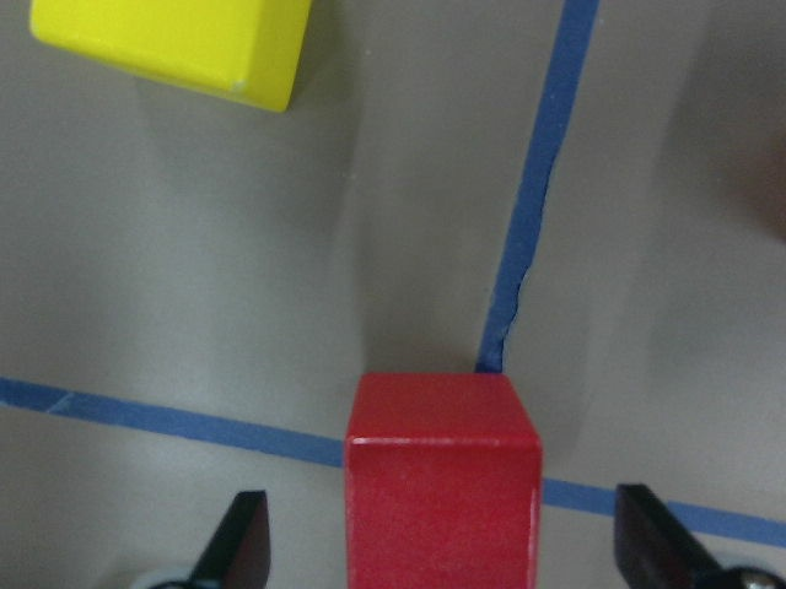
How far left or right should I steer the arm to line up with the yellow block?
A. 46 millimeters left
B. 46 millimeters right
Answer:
A.
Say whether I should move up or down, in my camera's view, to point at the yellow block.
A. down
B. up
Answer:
B.
